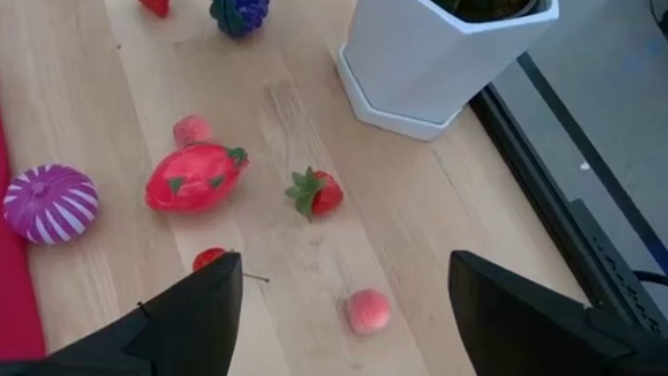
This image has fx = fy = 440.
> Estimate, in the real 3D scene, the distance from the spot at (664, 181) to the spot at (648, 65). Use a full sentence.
As the crow flies, the spot at (664, 181) to the spot at (648, 65) is 593 mm.
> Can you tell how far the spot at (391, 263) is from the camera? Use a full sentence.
The distance from the camera to the spot at (391, 263) is 346 mm.
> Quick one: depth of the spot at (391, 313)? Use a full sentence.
The spot at (391, 313) has a depth from the camera of 328 mm.
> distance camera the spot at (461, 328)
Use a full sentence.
The spot at (461, 328) is at a depth of 100 mm.
